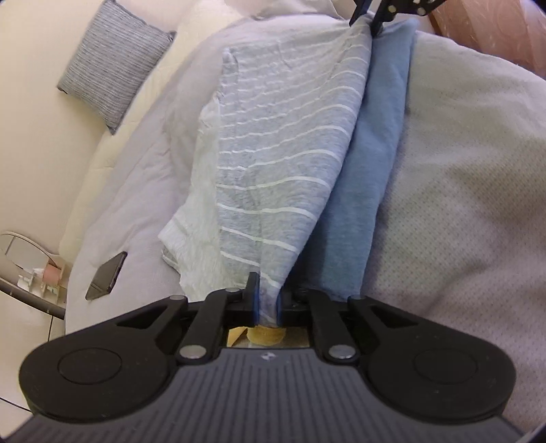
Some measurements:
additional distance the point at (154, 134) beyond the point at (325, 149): 409 mm
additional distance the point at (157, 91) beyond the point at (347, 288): 544 mm
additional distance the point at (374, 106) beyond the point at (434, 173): 35 mm
